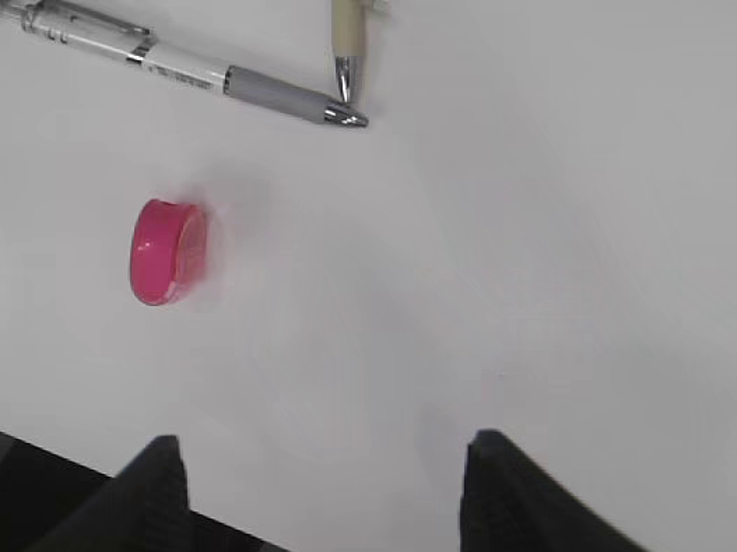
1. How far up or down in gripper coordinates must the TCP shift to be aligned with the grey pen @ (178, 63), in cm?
Up by 5.0 centimetres.
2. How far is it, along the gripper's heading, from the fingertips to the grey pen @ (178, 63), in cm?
18.2 centimetres.
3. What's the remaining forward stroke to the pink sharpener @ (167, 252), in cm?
14.7 centimetres.
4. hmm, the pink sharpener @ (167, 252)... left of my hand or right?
Left.
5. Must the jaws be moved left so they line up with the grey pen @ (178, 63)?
Yes.
